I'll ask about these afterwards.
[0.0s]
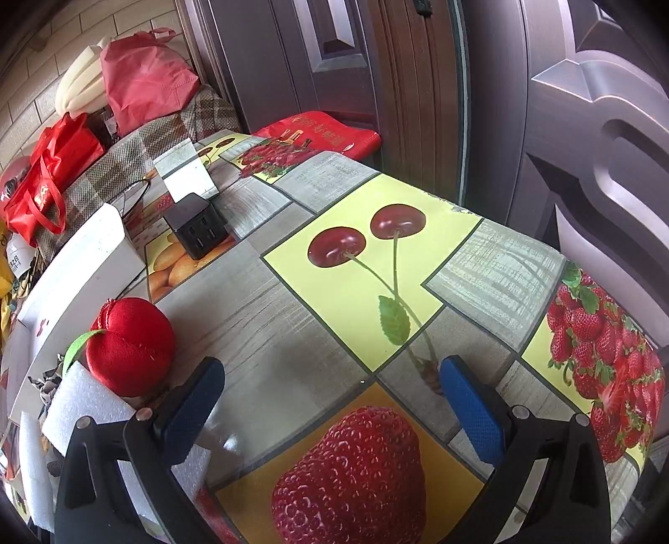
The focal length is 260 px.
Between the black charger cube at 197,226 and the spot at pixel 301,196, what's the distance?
I get 9.5 cm.
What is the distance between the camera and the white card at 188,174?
The camera is 26.7 cm from the white card at 188,174.
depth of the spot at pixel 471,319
About 11.5 cm from the camera.
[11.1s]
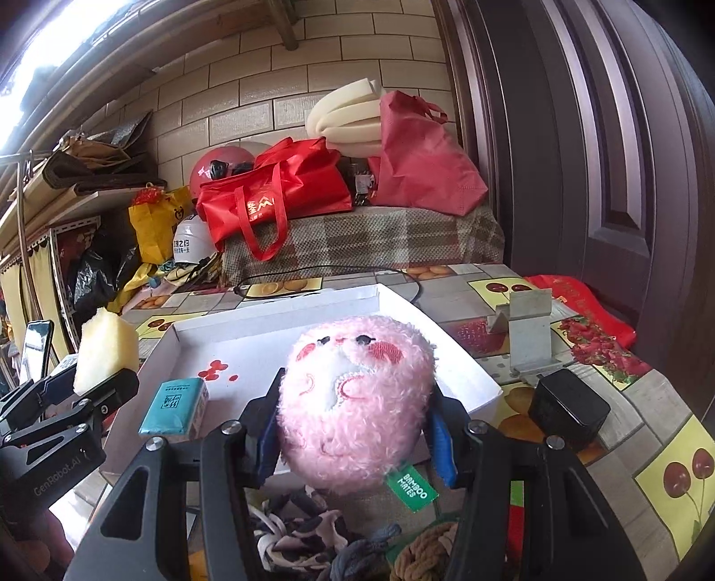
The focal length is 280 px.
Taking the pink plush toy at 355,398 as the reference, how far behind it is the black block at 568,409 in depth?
By about 6.2 cm.
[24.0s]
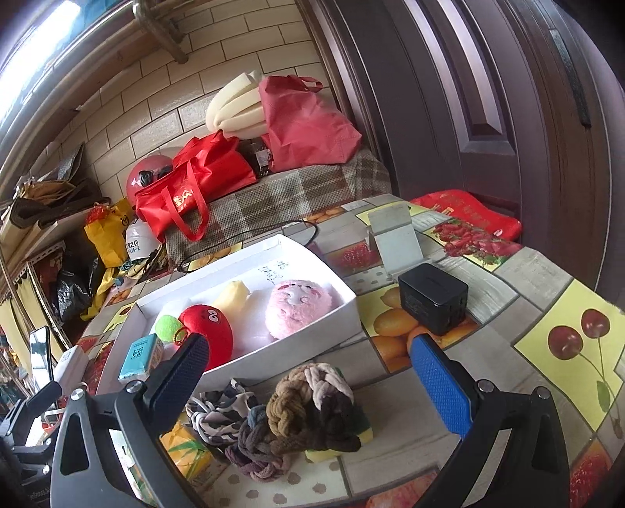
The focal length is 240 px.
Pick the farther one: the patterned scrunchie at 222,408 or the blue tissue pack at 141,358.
The blue tissue pack is deeper.
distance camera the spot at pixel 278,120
It's about 59.2 cm away.
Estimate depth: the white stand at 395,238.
That's 29.1 cm.
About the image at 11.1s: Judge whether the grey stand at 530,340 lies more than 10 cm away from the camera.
yes
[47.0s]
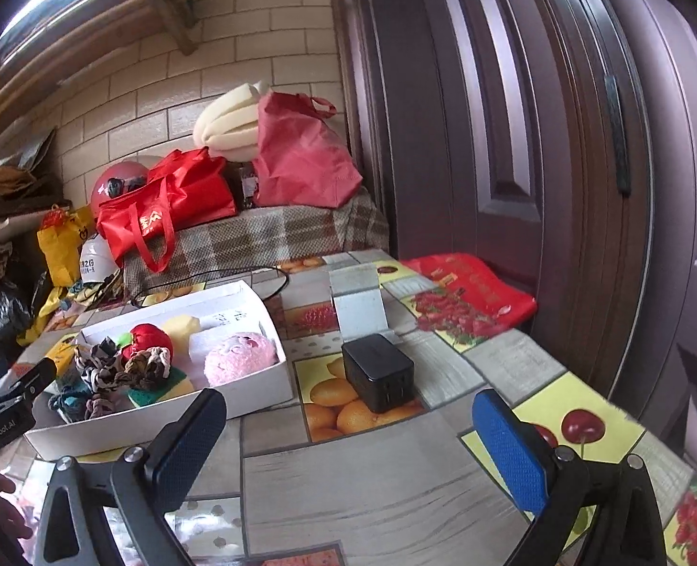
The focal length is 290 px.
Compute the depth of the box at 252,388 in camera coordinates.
Approximately 22.0 cm.
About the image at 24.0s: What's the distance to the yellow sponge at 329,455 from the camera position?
It's roughly 11.8 cm from the lens.
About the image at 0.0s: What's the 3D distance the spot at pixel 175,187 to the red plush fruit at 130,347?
Around 23.8 cm.
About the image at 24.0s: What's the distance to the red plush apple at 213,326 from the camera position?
20.6 cm or so.
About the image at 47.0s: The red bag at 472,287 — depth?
Roughly 62.8 cm.
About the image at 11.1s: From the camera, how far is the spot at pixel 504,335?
Its depth is about 30.9 cm.
